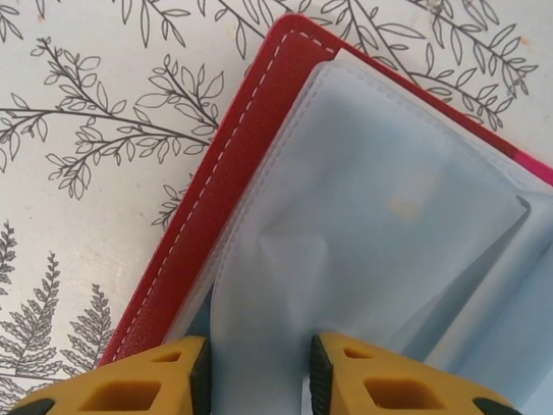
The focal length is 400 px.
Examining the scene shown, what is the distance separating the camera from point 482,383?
100mm

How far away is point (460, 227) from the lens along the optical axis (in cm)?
9.0

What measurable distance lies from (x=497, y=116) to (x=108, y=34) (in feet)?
0.286

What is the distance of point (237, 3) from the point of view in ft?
0.278

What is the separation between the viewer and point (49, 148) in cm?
9.0

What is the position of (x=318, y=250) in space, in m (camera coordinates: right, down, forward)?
(0.009, 0.009, 0.089)

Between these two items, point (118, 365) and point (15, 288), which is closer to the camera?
point (118, 365)

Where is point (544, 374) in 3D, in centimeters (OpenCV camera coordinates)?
(6.5, 4.1, 10.0)

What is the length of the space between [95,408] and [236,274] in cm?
3.7

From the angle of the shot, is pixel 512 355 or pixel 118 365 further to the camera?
pixel 512 355

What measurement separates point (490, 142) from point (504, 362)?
0.177 ft

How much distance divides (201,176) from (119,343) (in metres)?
0.048

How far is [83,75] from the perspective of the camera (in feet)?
0.287

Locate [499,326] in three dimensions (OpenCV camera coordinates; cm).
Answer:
(5.4, 2.9, 9.8)

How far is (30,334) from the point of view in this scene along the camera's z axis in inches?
3.93

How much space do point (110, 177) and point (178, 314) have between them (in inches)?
1.43

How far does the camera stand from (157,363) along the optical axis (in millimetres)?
75

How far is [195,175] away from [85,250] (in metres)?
0.033

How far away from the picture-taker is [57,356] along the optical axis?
0.101 meters

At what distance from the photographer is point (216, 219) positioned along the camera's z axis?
3.61 inches
